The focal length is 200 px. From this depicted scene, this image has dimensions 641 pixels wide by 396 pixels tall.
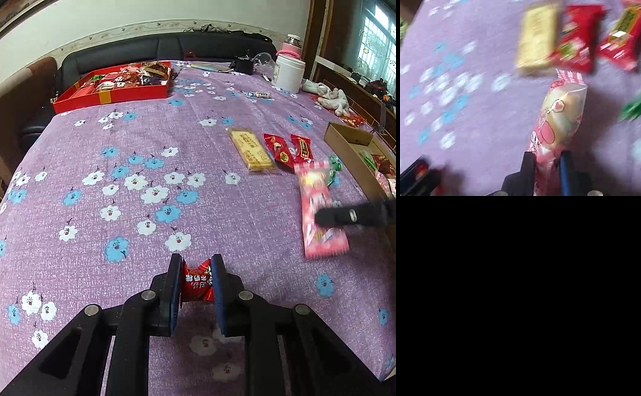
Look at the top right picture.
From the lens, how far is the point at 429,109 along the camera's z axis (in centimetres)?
25.5

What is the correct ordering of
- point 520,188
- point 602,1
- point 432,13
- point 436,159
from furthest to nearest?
point 432,13, point 436,159, point 602,1, point 520,188

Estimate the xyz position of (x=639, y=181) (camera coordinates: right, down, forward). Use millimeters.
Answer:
(78, 56, 106)

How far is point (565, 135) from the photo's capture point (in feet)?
0.358

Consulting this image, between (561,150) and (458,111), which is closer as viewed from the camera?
(561,150)

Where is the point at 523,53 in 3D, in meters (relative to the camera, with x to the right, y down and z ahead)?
(0.002, -0.041, 0.181)

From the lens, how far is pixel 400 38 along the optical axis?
5.076ft

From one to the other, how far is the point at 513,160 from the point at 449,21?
10.21 inches

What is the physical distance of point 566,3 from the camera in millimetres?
186

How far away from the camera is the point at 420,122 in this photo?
258mm

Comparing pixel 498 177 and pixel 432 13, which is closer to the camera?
pixel 498 177

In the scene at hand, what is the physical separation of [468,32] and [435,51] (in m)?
0.076

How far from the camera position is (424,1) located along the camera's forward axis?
41.6cm

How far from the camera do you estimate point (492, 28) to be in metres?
0.235

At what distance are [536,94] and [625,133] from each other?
3.20 inches

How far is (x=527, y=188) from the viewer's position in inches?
3.33

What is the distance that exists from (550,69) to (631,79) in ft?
0.227

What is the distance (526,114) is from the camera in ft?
0.560

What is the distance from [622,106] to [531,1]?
0.159 metres

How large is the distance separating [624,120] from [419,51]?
0.354 meters

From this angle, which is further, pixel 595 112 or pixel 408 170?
pixel 408 170

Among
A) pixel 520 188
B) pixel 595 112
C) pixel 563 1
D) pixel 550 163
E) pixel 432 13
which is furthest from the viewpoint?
pixel 432 13

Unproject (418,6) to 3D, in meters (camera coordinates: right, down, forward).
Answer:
(-0.728, -0.627, 1.146)
